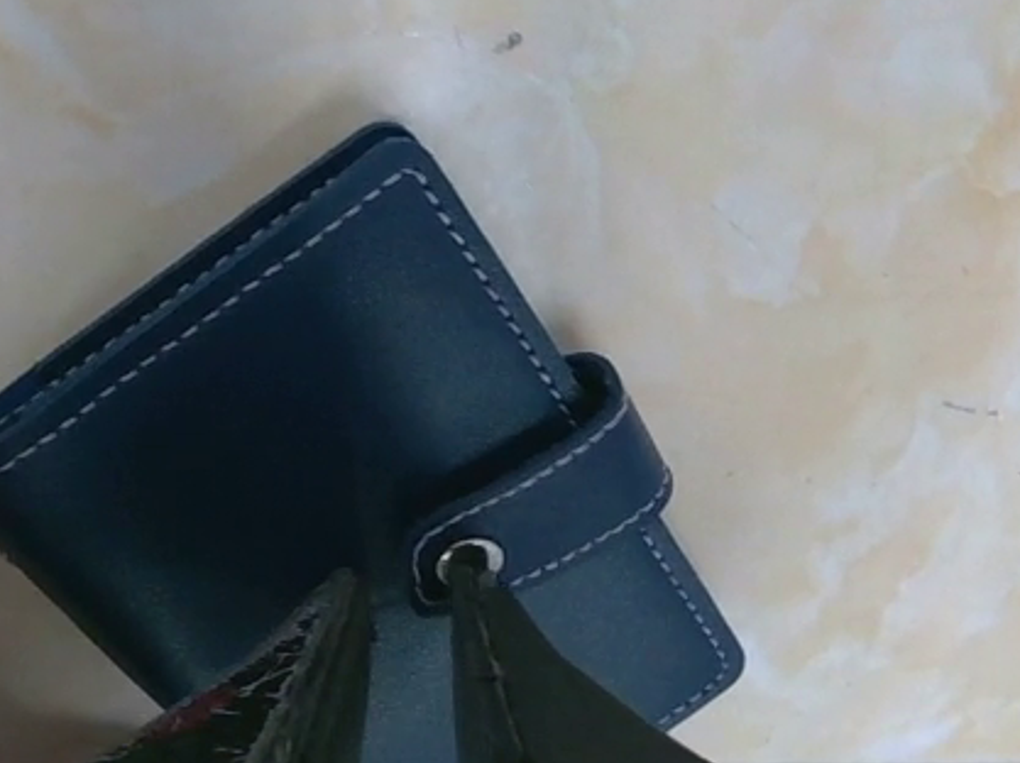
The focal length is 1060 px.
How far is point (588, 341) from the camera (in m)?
0.158
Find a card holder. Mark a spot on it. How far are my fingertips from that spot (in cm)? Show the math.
Where the fingertips would meet: pixel (403, 583), depth ≈ 14.9 cm
Card holder: pixel (319, 416), depth ≈ 14.1 cm
Ahead = object depth - fingertip depth = 14.1 - 14.9 = -0.8 cm
Right of the fingertips ≈ -1.1 cm
Down from the fingertips ≈ -2.3 cm
Straight-line distance = √(ahead² + right² + down²) = √((-0.8)² + (-1.1)² + (-2.3)²) = 2.7 cm
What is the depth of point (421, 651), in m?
0.158
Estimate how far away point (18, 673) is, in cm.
15.7
